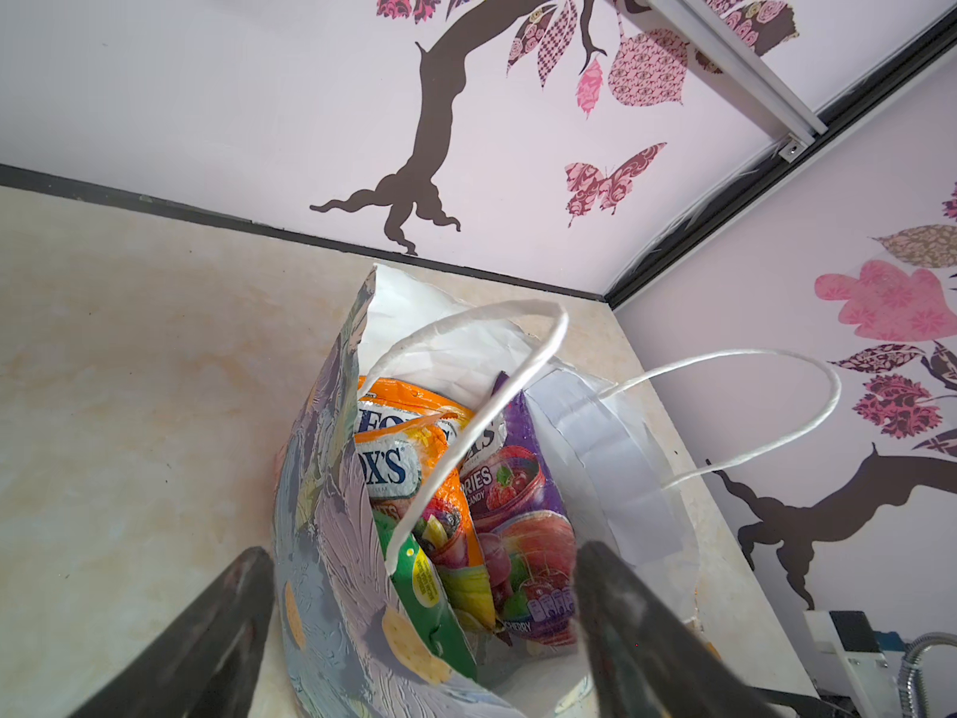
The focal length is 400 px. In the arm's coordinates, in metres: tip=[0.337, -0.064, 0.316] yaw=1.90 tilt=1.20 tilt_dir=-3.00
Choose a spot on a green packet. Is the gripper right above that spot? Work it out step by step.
Green packet: pixel (416, 581)
Spot straight below the gripper: (241, 661)
Offset right in the image ~ 0.050 m
Offset up in the image ~ 0.020 m
Image right, in the arm's axes = (cos(yaw), sin(yaw)) = (cos(1.90), sin(1.90)) = (-0.323, 0.946)
Image up, in the arm's axes = (-sin(yaw), cos(yaw)) = (-0.946, -0.323)
Move = offset right * image right + offset up * image up = 0.050 * (-0.323, 0.946) + 0.020 * (-0.946, -0.323) = (-0.035, 0.041) m
Target = tip + move = (0.337, -0.064) + (-0.035, 0.041) = (0.302, -0.023) m
Distance to move = sqrt((-0.035)**2 + 0.041**2) = 0.054 m
Lined up (within 0.02 m)? 0.054 >= 0.02, so no
